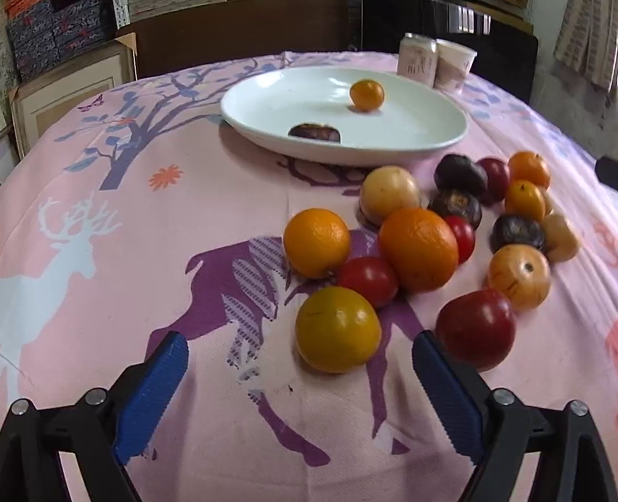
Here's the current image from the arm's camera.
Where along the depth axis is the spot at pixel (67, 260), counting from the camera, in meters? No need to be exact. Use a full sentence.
Seen from the camera, the spot at pixel (67, 260) lies at a depth of 0.17m.

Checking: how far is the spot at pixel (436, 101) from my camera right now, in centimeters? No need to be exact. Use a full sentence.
Looking through the camera, the spot at pixel (436, 101) is about 31cm away.

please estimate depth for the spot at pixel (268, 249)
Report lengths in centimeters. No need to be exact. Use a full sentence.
The spot at pixel (268, 249) sits 18cm from the camera.

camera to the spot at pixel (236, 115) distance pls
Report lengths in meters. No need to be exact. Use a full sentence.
The spot at pixel (236, 115) is at a depth of 0.26m.

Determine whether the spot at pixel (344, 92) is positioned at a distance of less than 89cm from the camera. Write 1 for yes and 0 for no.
1

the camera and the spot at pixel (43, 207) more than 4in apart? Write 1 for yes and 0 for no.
1

